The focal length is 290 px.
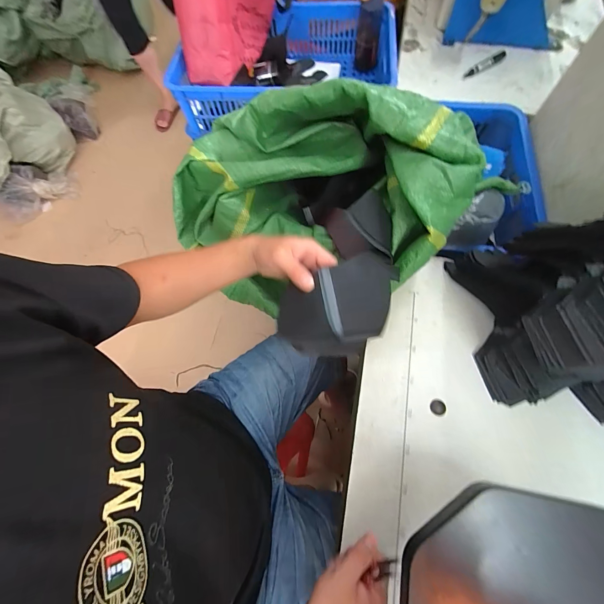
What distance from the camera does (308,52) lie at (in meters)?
1.000

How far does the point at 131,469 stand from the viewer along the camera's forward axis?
23.3 cm

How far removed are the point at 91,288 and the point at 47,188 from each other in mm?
1661

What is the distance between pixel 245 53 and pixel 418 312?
2.903ft

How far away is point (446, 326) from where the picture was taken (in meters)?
0.492

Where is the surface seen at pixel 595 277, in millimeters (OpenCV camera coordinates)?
(308, -26, 309)

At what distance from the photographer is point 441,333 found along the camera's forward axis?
488mm

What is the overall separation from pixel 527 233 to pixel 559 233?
38mm

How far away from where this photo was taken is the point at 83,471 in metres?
0.199

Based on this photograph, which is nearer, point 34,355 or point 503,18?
point 34,355

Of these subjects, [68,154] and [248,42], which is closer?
[248,42]

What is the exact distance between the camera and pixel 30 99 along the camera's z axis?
58.06 inches

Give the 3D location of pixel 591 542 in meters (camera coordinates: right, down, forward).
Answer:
(0.230, 0.191, 0.234)

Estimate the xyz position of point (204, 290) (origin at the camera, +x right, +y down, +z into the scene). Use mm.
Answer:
(-142, -16, 428)

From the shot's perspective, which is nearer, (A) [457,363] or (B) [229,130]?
(A) [457,363]

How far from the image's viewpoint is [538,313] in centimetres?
35.4

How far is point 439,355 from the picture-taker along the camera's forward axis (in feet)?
1.556

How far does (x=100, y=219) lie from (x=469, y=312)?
1.835 meters

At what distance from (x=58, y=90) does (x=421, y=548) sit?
2.548m

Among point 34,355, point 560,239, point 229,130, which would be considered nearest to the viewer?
point 34,355

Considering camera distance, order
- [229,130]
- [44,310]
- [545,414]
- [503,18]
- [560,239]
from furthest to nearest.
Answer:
1. [503,18]
2. [229,130]
3. [545,414]
4. [560,239]
5. [44,310]

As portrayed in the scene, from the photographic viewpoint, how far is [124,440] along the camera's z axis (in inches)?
9.36

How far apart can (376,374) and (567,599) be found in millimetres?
278
